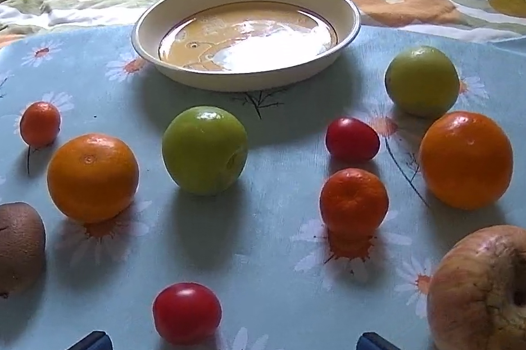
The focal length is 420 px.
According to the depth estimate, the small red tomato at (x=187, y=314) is 0.20 m from the camera.
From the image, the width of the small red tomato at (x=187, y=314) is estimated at 0.03 m.
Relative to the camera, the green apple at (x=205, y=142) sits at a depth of 0.23 m.
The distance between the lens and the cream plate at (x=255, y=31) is 0.36 m.
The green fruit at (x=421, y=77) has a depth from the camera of 0.25 m.
